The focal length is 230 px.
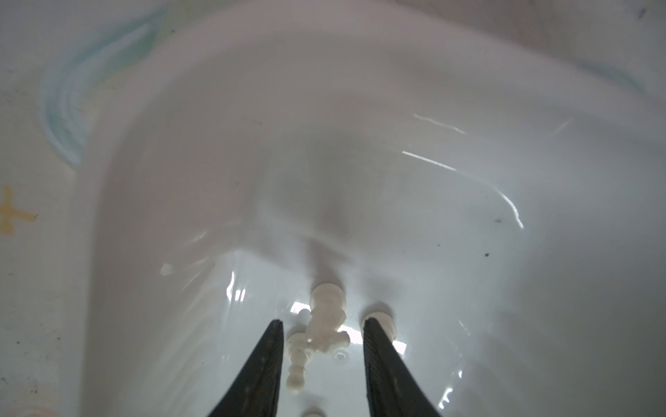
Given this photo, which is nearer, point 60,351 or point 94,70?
point 94,70

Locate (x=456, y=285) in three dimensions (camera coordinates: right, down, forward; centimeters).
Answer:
(6.6, 4.0, 11.8)

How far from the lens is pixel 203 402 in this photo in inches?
5.23

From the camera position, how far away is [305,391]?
13.3cm

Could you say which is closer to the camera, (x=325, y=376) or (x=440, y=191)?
(x=440, y=191)

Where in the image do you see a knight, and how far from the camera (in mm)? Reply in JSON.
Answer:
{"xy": [326, 321], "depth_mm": 118}

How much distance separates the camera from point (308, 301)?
0.120 metres

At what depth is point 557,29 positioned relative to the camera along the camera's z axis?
0.096 metres

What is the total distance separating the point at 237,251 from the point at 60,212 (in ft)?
0.289

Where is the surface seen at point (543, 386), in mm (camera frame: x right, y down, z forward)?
(91, 72, 98)

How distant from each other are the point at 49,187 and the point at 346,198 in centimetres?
14.1

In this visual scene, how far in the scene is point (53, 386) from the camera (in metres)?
0.137

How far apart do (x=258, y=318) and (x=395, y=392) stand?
8.2cm

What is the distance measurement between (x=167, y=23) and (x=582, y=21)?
0.557ft

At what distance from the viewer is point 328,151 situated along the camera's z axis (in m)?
0.103

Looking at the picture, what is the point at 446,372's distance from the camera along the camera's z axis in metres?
0.129

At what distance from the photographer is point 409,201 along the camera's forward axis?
0.355 feet

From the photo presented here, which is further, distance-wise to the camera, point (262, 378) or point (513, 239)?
point (513, 239)
